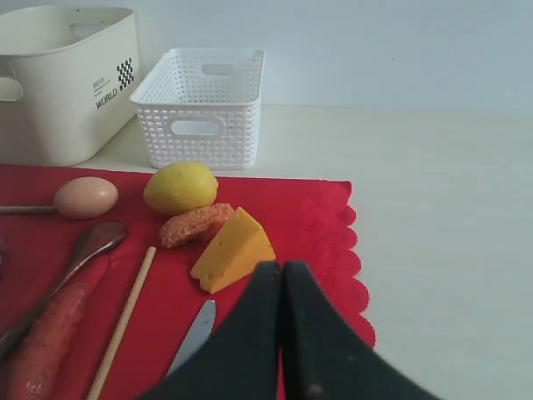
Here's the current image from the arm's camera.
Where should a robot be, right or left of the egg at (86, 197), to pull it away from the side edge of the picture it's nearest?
right
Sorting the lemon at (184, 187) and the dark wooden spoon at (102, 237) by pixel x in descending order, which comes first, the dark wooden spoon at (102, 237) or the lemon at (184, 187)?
the lemon
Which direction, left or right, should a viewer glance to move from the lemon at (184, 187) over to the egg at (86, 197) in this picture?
left
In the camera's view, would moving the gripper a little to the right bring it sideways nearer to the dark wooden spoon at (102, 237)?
no
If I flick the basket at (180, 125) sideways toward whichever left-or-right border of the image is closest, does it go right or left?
left
